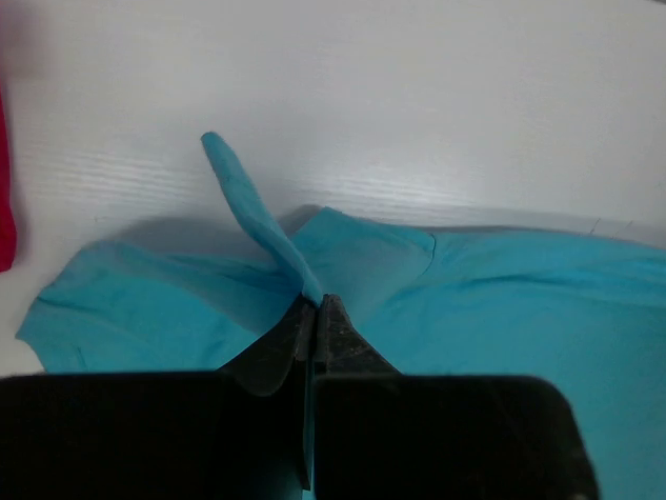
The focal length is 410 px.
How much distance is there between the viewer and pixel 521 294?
0.345 meters

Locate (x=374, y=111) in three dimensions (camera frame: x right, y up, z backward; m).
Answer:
(0.028, 0.096, -0.285)

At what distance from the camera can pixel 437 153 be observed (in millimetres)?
305

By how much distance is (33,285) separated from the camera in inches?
9.66

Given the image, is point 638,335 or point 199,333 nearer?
point 199,333

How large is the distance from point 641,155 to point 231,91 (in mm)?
353

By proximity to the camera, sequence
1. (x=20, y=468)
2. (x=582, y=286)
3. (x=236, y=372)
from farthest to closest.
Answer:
(x=582, y=286) > (x=236, y=372) > (x=20, y=468)

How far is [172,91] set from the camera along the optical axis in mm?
248

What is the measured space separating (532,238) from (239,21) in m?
0.264

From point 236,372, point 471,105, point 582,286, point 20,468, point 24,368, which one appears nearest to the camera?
point 20,468

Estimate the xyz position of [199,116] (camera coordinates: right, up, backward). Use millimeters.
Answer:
(-82, 82, -255)

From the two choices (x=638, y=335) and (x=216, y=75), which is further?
(x=638, y=335)

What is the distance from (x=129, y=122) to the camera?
0.802 feet

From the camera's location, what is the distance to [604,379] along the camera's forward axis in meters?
0.402

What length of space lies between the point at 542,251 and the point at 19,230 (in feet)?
1.194

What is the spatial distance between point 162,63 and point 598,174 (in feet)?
1.147

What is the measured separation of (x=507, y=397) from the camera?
32 millimetres

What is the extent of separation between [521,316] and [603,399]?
0.154m

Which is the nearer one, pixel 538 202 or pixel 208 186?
pixel 208 186

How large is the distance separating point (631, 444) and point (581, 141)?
0.331 m

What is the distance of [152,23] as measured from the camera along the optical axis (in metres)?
0.238

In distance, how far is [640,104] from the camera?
0.350m

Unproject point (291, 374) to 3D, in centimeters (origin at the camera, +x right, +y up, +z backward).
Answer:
(-0.8, -2.4, -7.8)
